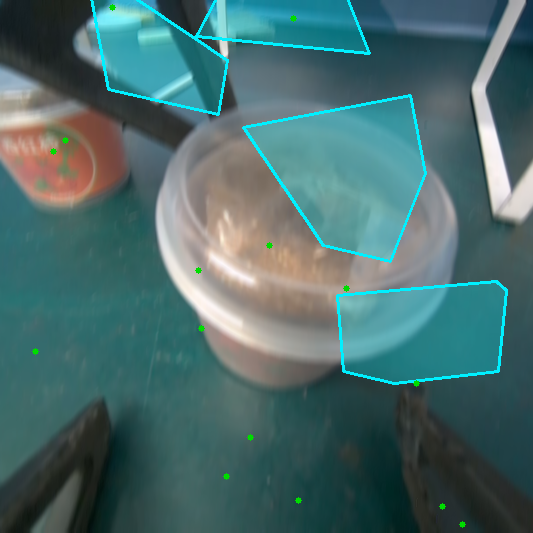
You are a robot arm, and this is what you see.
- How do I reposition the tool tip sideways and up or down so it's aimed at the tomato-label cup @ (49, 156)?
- You'd go 4.1 inches to the left and 2.4 inches up.
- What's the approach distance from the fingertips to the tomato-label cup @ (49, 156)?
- About 3.8 inches along the axis.
